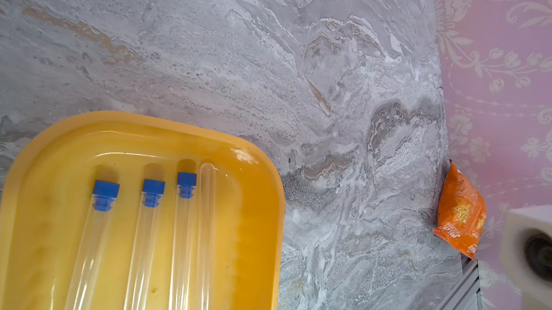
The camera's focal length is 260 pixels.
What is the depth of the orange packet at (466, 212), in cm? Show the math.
Actual size ≈ 9.6 cm
Edges: (438, 205), (486, 217)
Size in pixels = √((486 - 438)² + (217 - 205)²) = 49 px
Distance from the camera = focal length × actual size / size in pixels = 260 × 9.6 / 49 = 50.9 cm
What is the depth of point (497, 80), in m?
0.501
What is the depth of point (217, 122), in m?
0.253
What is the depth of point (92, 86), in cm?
19.7
